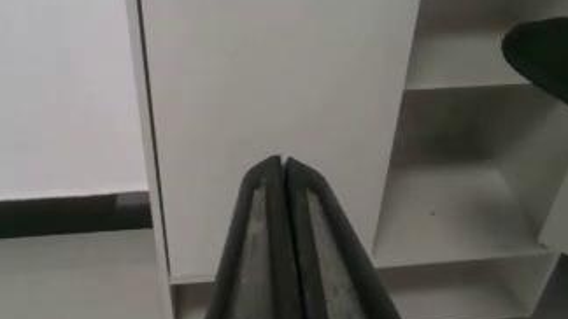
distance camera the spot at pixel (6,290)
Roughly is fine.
71cm
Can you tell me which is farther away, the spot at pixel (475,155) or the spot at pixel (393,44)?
the spot at pixel (475,155)
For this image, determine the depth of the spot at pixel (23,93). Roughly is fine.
68cm
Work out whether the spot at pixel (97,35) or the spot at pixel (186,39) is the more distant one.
the spot at pixel (97,35)
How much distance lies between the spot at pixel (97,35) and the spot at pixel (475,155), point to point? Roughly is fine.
50cm
